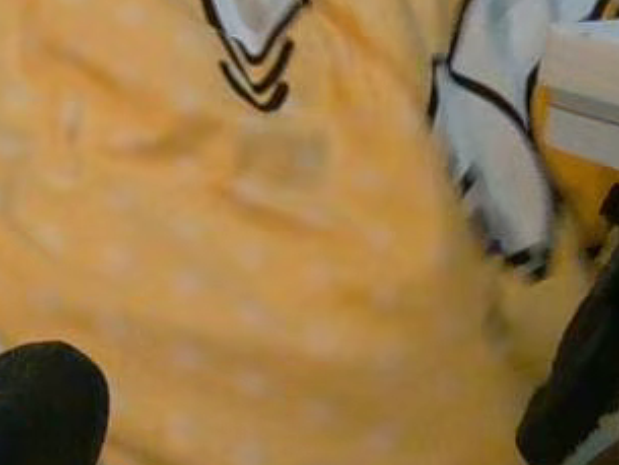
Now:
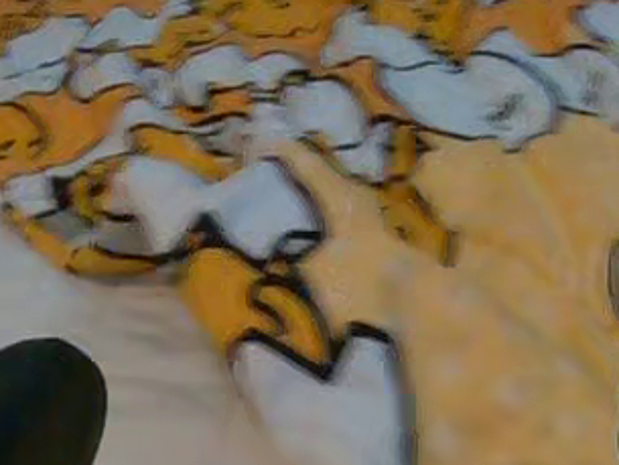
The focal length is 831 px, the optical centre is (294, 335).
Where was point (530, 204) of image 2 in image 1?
out of view
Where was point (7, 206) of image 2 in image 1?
out of view
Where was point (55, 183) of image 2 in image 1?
out of view
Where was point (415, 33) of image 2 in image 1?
out of view
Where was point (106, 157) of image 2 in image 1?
out of view
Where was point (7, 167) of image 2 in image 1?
out of view
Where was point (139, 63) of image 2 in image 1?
out of view
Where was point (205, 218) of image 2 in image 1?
out of view
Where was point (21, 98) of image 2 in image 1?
out of view
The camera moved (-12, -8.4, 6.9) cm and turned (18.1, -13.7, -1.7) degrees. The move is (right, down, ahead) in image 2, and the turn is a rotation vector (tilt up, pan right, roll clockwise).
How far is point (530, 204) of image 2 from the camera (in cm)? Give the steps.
Same point in image 1: out of view, so can't triangulate
Depth ≈ 44.7 cm
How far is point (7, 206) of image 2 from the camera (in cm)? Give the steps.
Same point in image 1: out of view, so can't triangulate
Depth ≈ 54.9 cm
